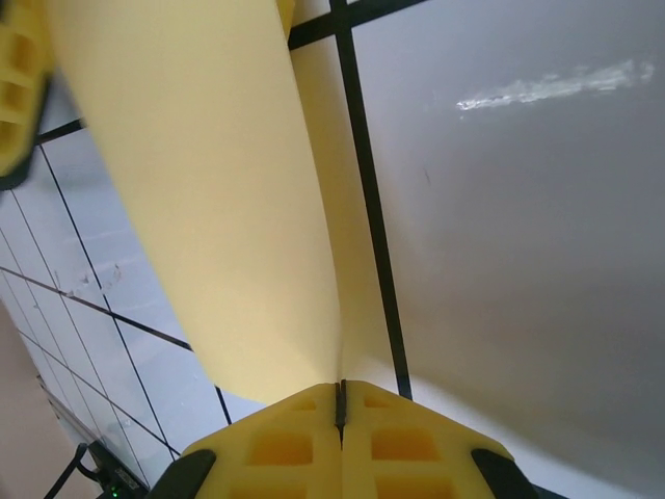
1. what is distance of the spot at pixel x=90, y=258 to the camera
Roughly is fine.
roughly 0.22 m
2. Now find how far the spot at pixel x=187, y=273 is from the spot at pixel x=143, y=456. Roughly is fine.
roughly 0.27 m
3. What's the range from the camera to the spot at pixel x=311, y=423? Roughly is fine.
roughly 0.07 m
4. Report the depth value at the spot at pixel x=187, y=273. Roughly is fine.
roughly 0.14 m
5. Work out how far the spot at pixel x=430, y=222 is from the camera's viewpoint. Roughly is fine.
roughly 0.08 m
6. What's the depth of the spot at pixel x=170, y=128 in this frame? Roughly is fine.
roughly 0.11 m
